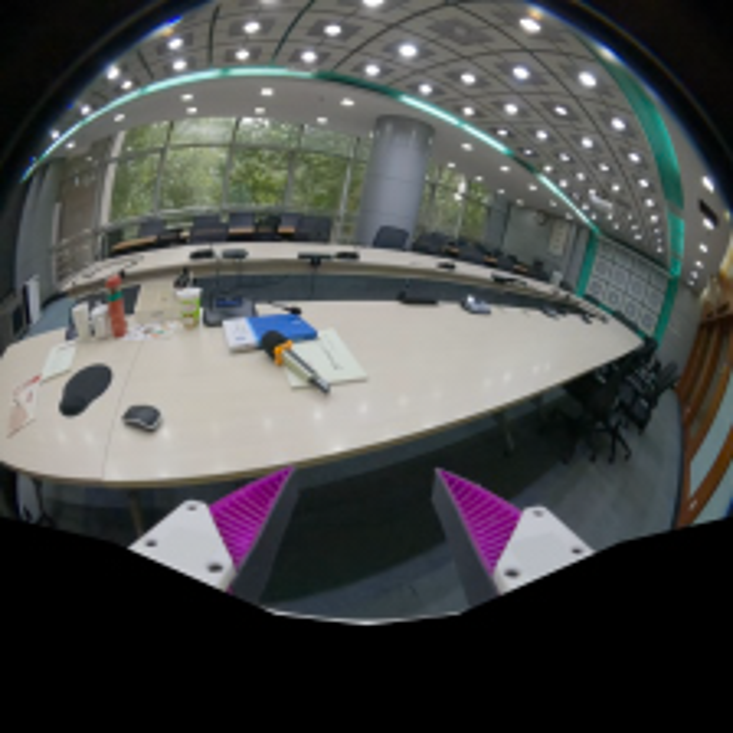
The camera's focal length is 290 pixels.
Determine whether the long pale counter @ (361, 387) is located at a distance greater than 0.4 metres from the camera. Yes or no? Answer: Yes
What's the straight distance from the mouse @ (142, 417) over to the point at (155, 420)? Answer: 0.037 metres
Could you estimate how far the point at (610, 335) is from the camera? Answer: 2.451 metres
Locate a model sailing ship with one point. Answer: No model sailing ship in view
Which object, the point at (233, 348) or the point at (224, 283), has more distance to the camera? Answer: The point at (224, 283)
